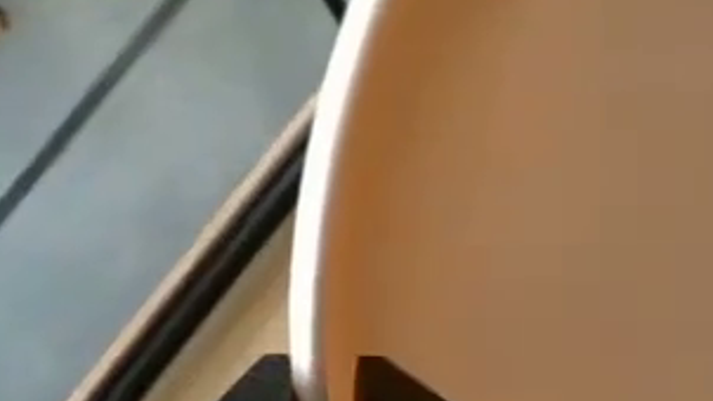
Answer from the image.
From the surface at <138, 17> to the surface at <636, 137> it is 2.1 meters.
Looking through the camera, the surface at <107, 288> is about 1.6 meters away.
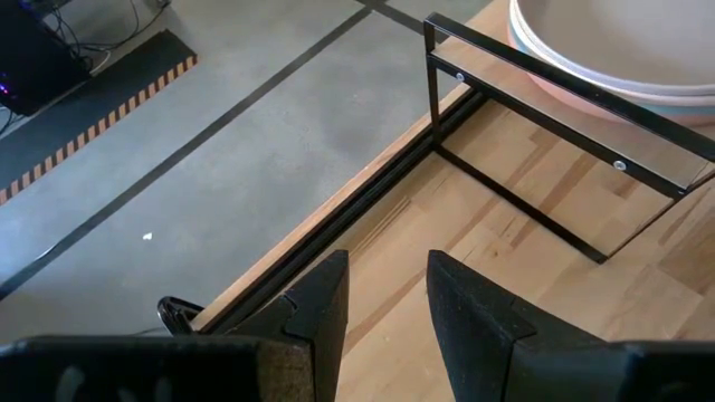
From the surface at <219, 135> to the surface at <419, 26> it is 1.2 meters.
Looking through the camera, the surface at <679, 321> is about 0.3 meters away.
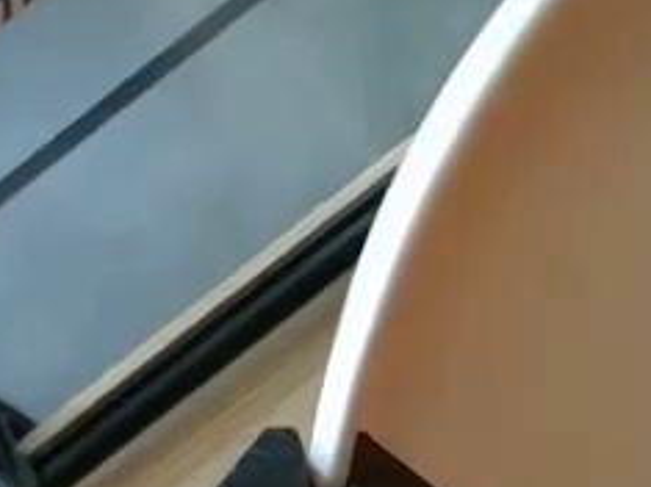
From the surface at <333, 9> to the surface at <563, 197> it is 1.9 meters.
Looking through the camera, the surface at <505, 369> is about 0.1 meters away.
